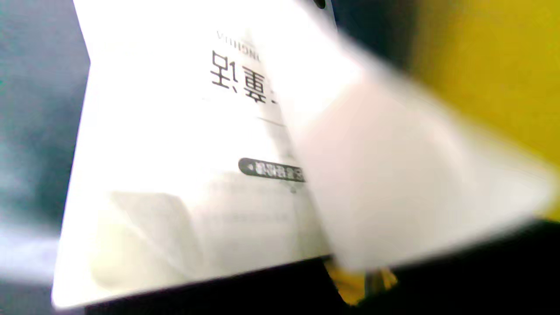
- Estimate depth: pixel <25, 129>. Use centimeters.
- 9.8 cm.
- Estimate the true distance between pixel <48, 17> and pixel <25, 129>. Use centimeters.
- 4.9 cm.
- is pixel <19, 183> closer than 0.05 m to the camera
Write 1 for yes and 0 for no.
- 0
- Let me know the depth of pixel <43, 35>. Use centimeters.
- 10.0 cm.
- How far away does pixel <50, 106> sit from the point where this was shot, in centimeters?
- 10.2 cm.
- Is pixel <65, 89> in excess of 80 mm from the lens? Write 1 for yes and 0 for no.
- 1
